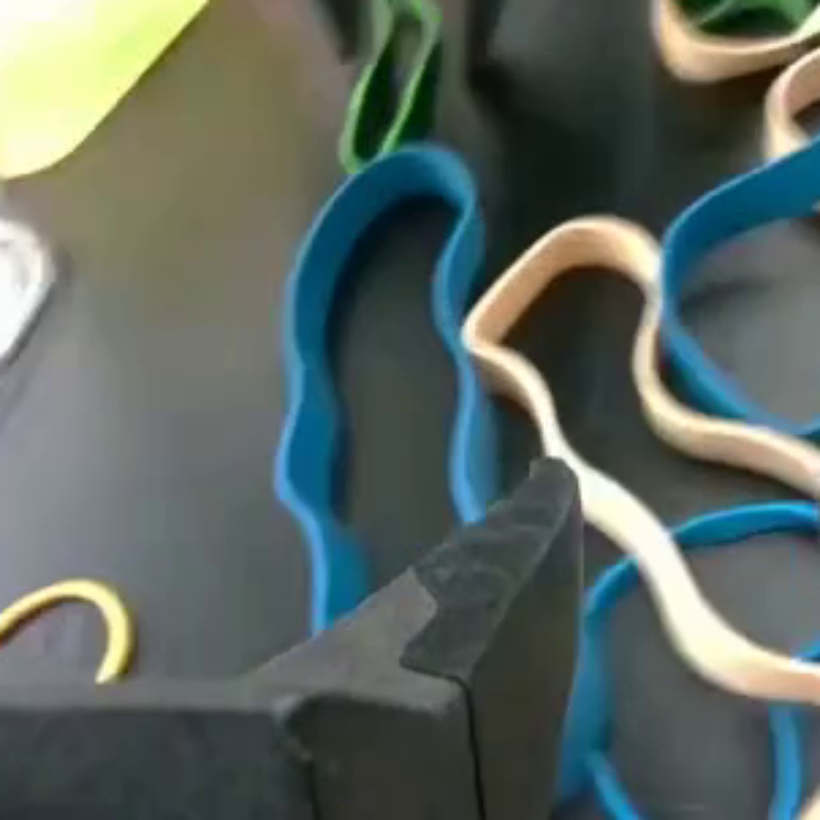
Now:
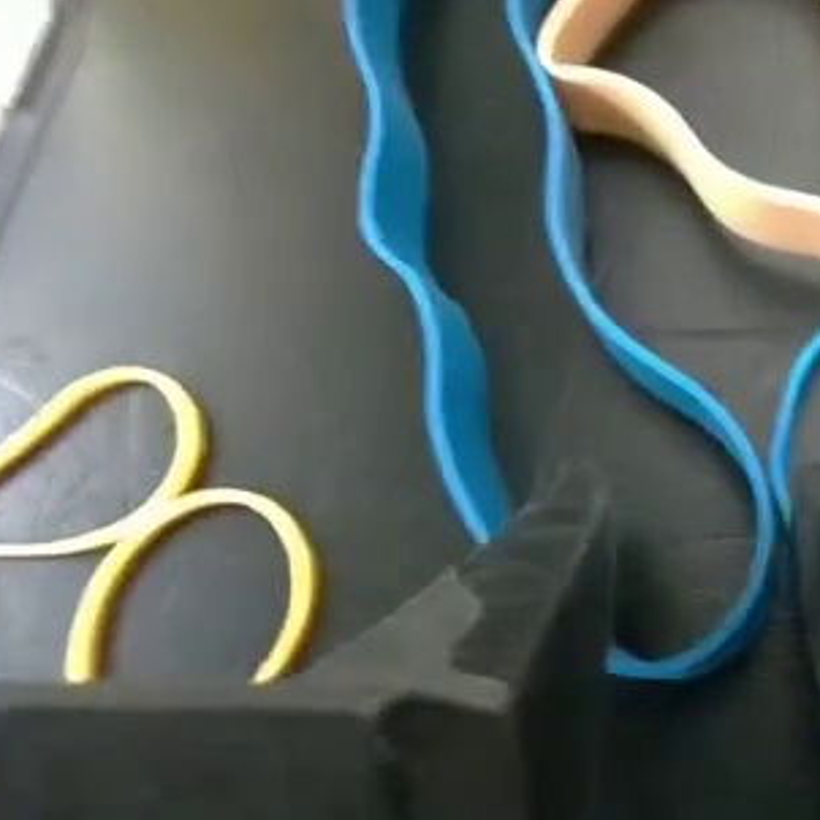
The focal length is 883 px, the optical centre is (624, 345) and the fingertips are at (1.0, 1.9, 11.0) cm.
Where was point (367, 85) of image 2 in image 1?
[293, 366]
